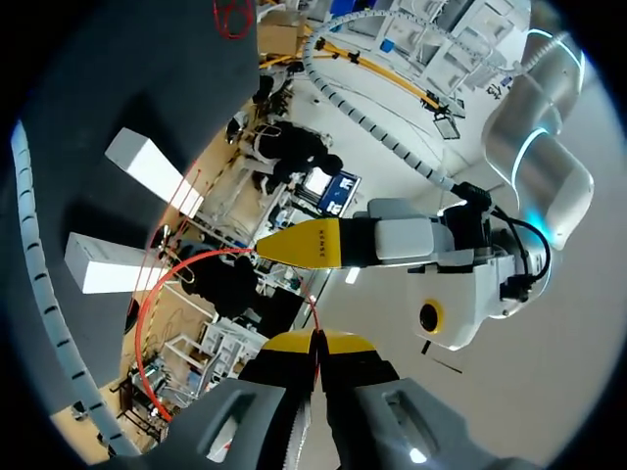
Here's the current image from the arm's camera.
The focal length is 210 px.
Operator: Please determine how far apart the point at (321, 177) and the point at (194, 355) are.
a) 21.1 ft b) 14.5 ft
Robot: b)
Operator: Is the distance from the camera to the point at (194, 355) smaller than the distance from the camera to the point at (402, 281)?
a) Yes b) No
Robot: b)
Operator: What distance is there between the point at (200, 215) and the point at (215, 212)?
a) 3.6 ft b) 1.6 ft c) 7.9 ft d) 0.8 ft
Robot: b)
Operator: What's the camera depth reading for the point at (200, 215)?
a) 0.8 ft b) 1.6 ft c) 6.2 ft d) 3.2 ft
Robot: c)
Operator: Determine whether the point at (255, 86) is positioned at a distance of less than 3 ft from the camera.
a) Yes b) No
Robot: a)
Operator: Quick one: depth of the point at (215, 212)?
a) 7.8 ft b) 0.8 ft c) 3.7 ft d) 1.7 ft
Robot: a)
